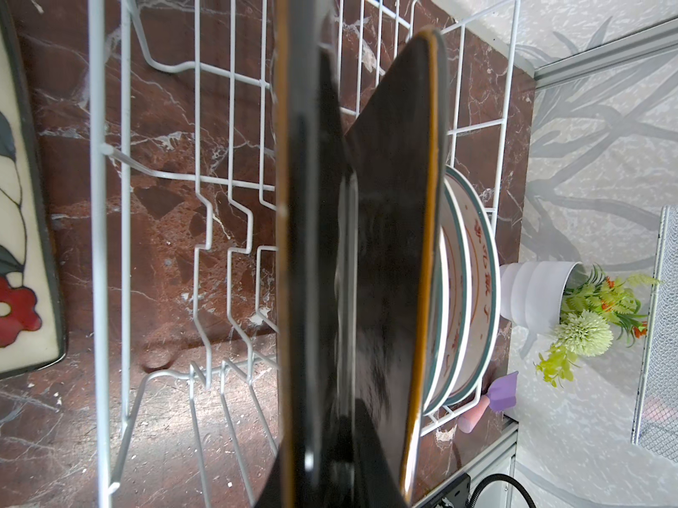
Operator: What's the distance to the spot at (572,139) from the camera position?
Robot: Roughly 591 mm.
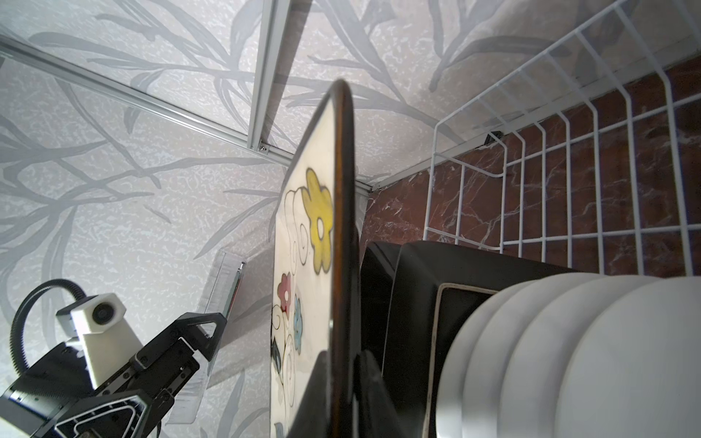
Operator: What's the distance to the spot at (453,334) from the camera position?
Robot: Roughly 194 mm.
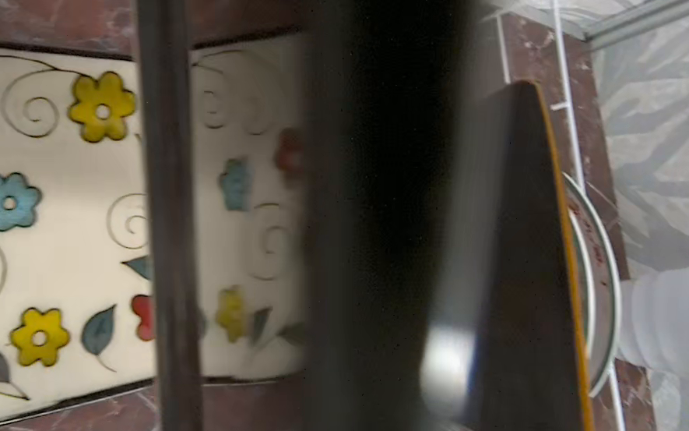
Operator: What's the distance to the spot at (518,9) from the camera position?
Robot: Roughly 775 mm.
